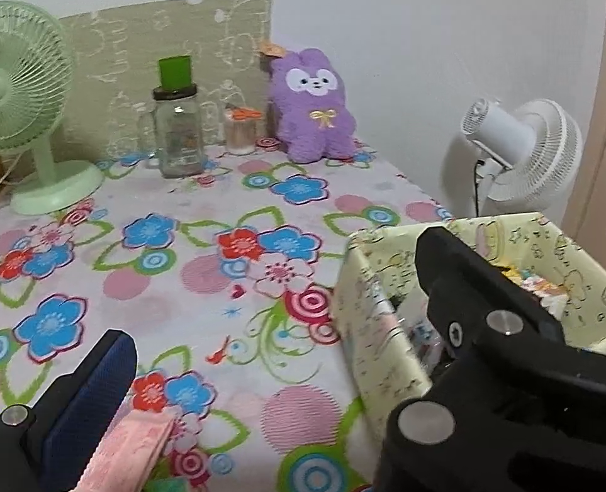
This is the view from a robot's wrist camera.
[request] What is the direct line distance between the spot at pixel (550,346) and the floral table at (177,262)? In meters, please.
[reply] approximately 0.400 m
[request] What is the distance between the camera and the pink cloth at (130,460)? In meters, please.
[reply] approximately 0.201 m
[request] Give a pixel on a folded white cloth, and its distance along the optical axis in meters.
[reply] not in this picture
